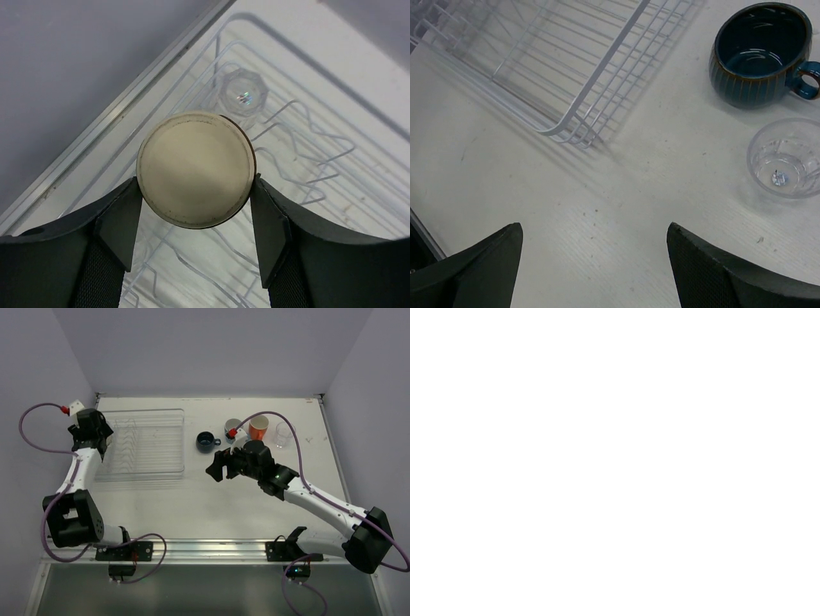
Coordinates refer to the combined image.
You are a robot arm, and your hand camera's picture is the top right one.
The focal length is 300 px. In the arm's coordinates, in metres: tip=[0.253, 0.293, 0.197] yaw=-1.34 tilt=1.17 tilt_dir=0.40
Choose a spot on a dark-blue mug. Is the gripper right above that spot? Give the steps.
Dark-blue mug: at (761, 49)
Going straight down, the gripper lands at: (660, 247)
Error right in the picture: about 0.118 m
Error up in the picture: about 0.190 m
Picture right, in the arm's axes = (cos(yaw), sin(yaw)) = (cos(-1.34), sin(-1.34)) = (0.229, -0.973)
Picture up, in the arm's axes = (-sin(yaw), cos(yaw)) = (0.973, 0.229)
Move = error right * picture right + error up * picture up = 0.118 * (0.229, -0.973) + 0.190 * (0.973, 0.229) = (0.212, -0.071) m
Target = tip + move = (0.253, 0.293) + (0.212, -0.071) = (0.465, 0.222) m
Length of the move = sqrt(0.212^2 + (-0.071)^2) = 0.224 m
Lined up (within 0.02 m)? 0.224 >= 0.02, so no
